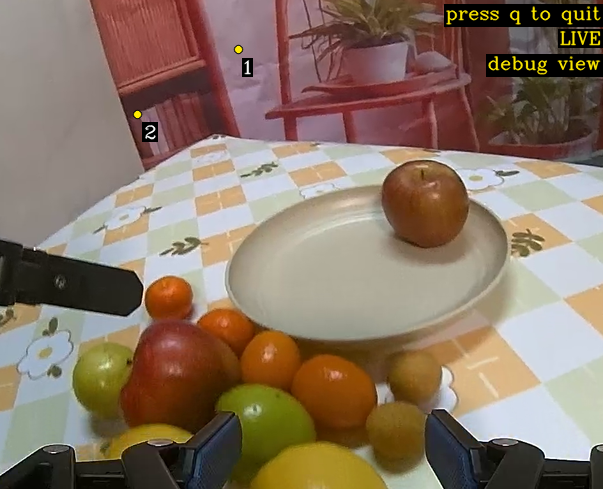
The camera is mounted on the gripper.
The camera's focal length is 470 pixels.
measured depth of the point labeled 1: 0.889 m.
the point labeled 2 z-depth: 0.907 m.
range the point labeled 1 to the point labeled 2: 0.238 m.
